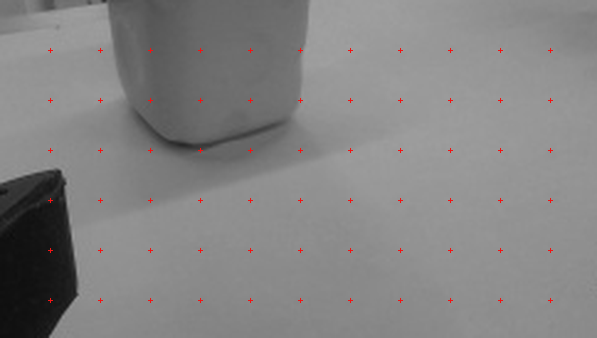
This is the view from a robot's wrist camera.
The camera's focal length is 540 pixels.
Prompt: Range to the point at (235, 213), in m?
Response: 0.24 meters

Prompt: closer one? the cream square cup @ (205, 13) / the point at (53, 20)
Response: the cream square cup @ (205, 13)

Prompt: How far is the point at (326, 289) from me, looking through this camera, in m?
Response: 0.20 meters

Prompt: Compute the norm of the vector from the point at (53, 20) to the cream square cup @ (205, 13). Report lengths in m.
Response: 0.30 meters

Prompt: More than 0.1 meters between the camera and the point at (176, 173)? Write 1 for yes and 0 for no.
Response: 1

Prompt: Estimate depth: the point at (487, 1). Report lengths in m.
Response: 0.51 meters

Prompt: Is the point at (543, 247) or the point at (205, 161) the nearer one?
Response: the point at (543, 247)

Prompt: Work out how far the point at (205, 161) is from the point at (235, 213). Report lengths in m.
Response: 0.04 meters

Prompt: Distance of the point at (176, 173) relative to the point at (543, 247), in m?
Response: 0.17 meters

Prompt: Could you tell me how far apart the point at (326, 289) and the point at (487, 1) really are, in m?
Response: 0.40 meters

